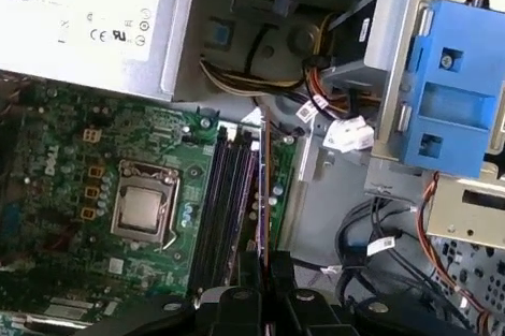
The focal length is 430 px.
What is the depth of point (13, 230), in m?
0.367
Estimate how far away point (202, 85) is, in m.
0.368
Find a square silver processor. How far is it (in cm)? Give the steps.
Position in the image: (147, 186)
Endpoints: (142, 241), (152, 165)
Size in pixels = √((152 − 142)² + (241 − 165)²) = 77 px
Real size ≈ 6.6 cm
Depth = focal length × real size ÷ size in pixels = 430 × 6.6 ÷ 77 = 36.9 cm
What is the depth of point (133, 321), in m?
0.099
